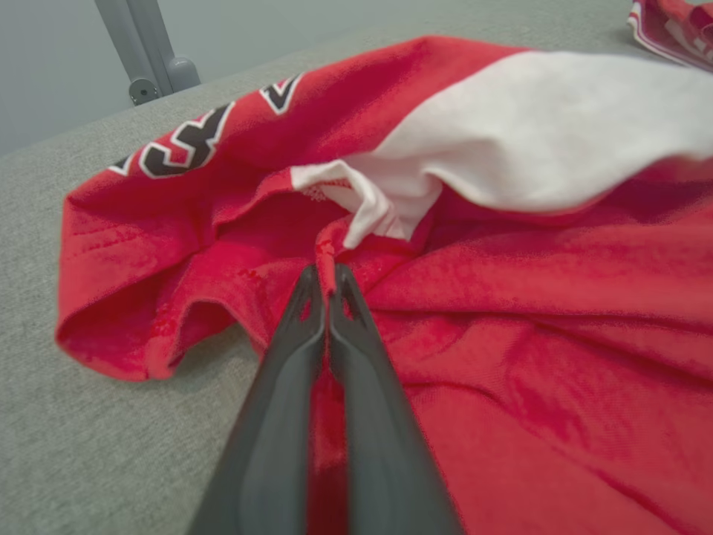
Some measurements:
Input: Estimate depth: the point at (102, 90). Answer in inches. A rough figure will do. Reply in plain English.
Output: Along the camera's viewing axis, the point at (102, 90) is 17 inches out.
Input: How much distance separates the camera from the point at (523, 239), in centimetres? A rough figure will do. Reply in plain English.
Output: Along the camera's viewing axis, the point at (523, 239) is 10 centimetres out.
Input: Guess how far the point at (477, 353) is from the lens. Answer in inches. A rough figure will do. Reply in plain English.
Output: From the lens, the point at (477, 353) is about 4 inches away.
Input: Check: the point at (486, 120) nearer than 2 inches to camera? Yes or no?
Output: no
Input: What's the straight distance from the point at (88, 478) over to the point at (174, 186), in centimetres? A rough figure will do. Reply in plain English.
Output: The distance separating the point at (88, 478) and the point at (174, 186) is roughly 8 centimetres.
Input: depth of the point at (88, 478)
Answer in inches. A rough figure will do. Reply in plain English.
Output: Measured from the camera, the point at (88, 478) is 4 inches away.
